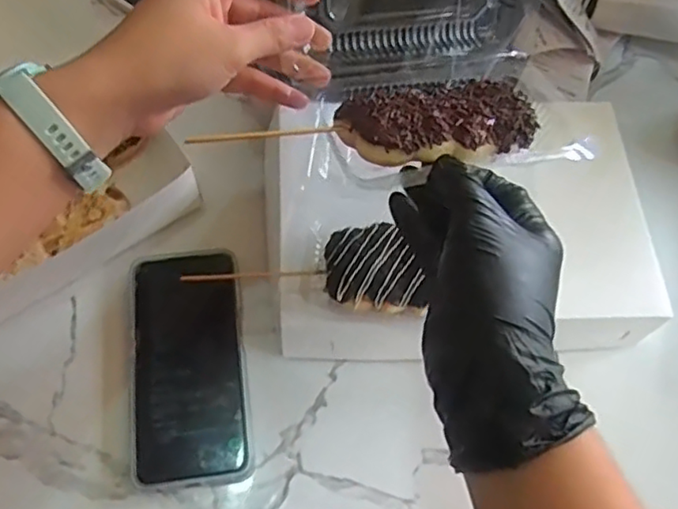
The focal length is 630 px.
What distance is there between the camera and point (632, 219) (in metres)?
0.459

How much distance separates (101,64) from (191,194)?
204 mm

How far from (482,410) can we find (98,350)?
1.030 feet

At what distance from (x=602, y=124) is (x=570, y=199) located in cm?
8.2

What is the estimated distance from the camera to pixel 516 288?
25.4cm

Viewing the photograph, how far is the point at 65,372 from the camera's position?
449 mm

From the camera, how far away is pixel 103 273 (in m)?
0.481

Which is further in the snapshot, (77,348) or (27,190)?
(77,348)

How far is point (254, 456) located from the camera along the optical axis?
0.426 metres

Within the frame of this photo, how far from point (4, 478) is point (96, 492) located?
0.209 ft

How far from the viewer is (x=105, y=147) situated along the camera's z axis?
30.7cm

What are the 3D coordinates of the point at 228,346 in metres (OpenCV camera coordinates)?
(-0.079, 0.066, 0.451)

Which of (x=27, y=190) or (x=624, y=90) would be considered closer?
(x=27, y=190)

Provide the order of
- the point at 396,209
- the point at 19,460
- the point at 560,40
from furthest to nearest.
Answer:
1. the point at 560,40
2. the point at 19,460
3. the point at 396,209

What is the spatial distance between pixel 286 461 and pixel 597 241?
270 millimetres

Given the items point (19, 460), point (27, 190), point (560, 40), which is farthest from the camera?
point (560, 40)

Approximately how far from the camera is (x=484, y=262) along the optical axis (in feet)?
0.860

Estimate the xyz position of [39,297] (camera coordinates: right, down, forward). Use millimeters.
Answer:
(-222, 32, 467)

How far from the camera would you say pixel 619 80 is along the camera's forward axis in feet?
1.959

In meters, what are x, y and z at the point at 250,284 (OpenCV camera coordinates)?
(-0.069, 0.024, 0.489)

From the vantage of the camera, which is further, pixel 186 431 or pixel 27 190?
pixel 186 431

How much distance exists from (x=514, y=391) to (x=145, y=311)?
30.5 cm

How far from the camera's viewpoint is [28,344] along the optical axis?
18.07 inches
